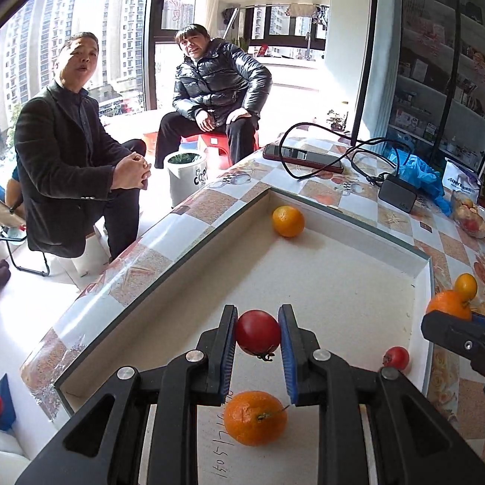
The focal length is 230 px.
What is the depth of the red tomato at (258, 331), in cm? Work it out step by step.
Actual size ≈ 2.3 cm
Endpoints: (249, 354), (267, 312)
Size in the image = sqrt((267 - 249)^2 + (354 - 312)^2) = 46 px
Distance = focal length * actual size / size in the image = 230 * 2.3 / 46 = 11.5 cm
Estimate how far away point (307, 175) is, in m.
0.376
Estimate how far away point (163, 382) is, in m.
0.062
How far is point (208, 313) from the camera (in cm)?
17.7
